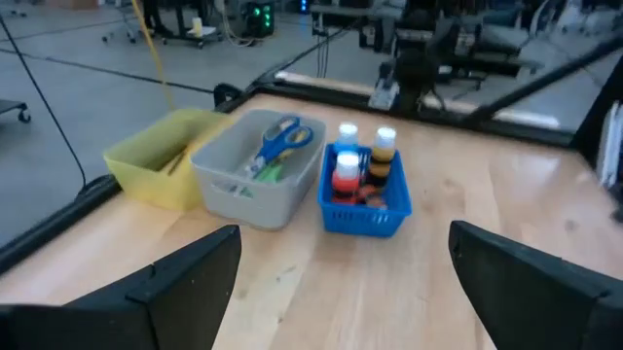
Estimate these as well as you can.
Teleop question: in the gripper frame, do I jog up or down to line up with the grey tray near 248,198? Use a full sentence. For pointing at the grey tray near 248,198, the required vertical shift in the tool frame is down.
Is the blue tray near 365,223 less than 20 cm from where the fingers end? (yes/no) No.
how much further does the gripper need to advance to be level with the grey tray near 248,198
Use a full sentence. The along-axis distance from the fingertips to the grey tray near 248,198 works out to 257 mm.
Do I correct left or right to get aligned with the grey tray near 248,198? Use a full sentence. The grey tray near 248,198 lies to the gripper's left.
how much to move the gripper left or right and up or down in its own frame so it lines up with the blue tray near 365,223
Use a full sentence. Aligning the claw with the blue tray near 365,223 in the gripper frame takes 53 mm right and 131 mm down.
